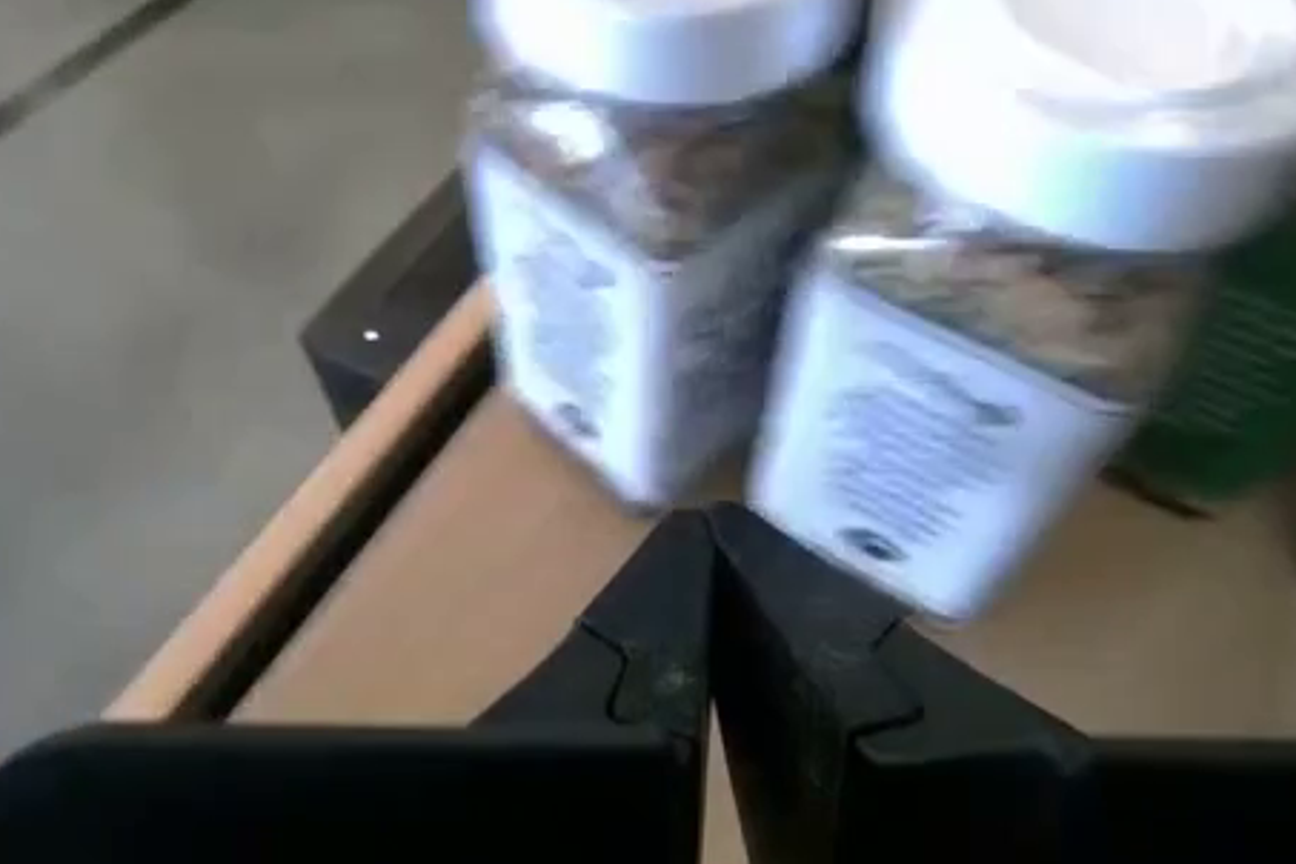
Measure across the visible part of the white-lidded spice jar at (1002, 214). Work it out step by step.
Real span ≈ 4.5 cm
Opposite edges: (865, 112), (1177, 344)
Span in the image = √((1177 - 865)² + (344 - 112)²) = 389 px
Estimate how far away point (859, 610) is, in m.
0.07
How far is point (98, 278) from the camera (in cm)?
135.1
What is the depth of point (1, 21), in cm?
173.9
